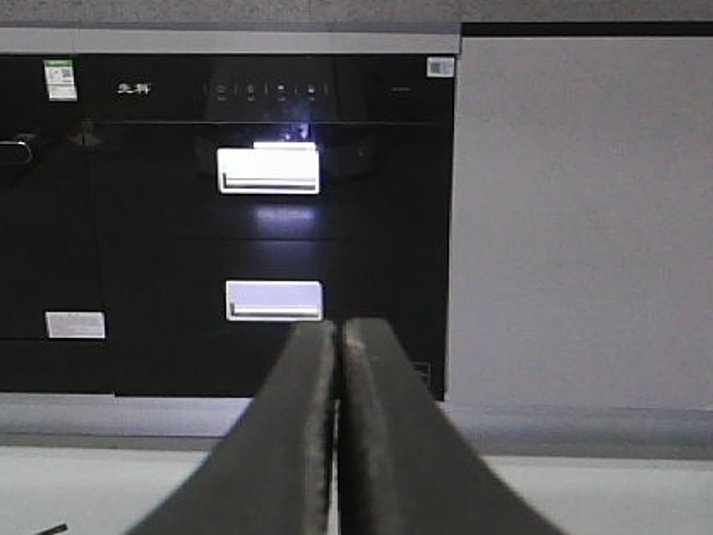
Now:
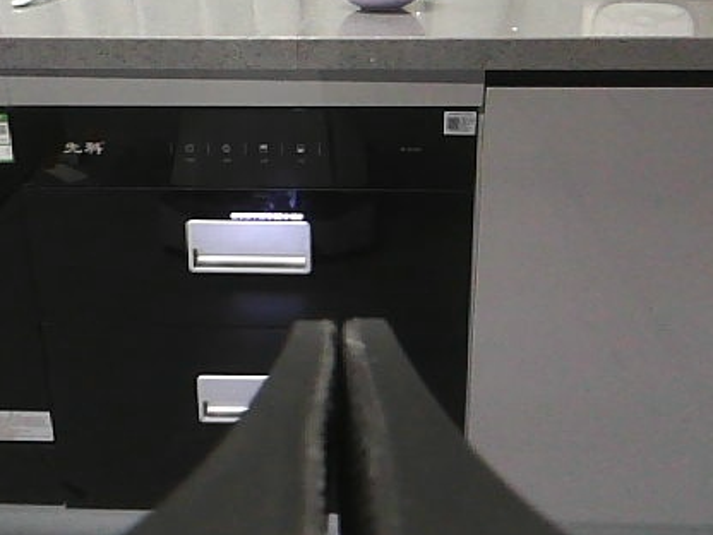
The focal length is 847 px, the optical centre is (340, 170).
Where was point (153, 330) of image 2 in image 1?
[188, 242]
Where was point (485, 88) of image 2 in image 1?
[461, 38]
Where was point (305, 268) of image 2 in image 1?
[316, 189]
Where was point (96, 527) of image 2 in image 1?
[140, 413]
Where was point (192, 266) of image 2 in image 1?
[222, 188]
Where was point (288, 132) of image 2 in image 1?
[301, 75]
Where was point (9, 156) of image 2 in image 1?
[73, 95]
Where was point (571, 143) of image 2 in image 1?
[531, 82]
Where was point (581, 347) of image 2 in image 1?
[541, 254]
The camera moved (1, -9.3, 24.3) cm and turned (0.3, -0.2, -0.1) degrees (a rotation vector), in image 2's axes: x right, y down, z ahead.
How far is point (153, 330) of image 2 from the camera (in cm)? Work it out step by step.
In image 1: (188, 242)
Lens distortion: small
Corrected for the turn = (188, 242) rotated by (-0.3, 0.2, 0.1) degrees = (191, 246)
Disparity in y = 246 - 330 = -84 px
Pixels from centre = 246 - 170 = 76 px
Depth = (focal length · move down - pixels from centre · move ahead) / disparity = (847 · (-9.3) - 76 · 24.3) / (-84) = (-7877.1 - 1846.8) / (-84) = -9723.9 / (-84) = 115.8 cm
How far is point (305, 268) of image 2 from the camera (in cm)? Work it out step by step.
In image 1: (316, 189)
Lens distortion: small
Corrected for the turn = (316, 189) rotated by (-0.3, 0.2, 0.1) degrees = (319, 193)
Disparity in y = 193 - 268 = -75 px
Pixels from centre = 193 - 170 = 23 px
Depth = (focal length · move down - pixels from centre · move ahead) / disparity = (847 · (-9.3) - 23 · 24.3) / (-75) = (-7877.1 - 558.9) / (-75) = -8436 / (-75) = 112.5 cm
